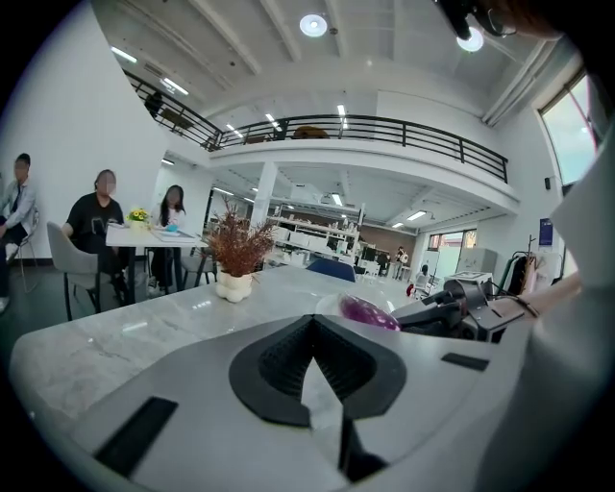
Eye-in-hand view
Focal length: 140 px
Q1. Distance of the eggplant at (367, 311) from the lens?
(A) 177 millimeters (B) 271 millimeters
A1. (A) 177 millimeters

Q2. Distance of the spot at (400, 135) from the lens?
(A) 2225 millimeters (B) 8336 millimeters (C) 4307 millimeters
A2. (A) 2225 millimeters

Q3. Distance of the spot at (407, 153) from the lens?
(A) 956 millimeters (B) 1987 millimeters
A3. (B) 1987 millimeters

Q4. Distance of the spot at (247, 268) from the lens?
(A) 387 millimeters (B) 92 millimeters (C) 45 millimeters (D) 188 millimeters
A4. (A) 387 millimeters

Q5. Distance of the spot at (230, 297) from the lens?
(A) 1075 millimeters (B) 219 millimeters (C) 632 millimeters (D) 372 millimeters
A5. (D) 372 millimeters

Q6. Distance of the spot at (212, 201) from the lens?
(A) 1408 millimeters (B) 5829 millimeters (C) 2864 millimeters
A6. (B) 5829 millimeters

